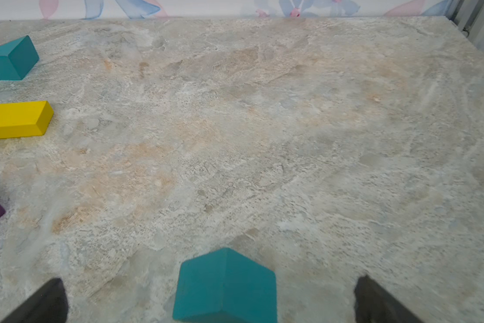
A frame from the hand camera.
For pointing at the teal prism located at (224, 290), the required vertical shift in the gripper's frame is down.
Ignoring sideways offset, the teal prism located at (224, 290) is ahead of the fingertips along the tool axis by 3 centimeters.
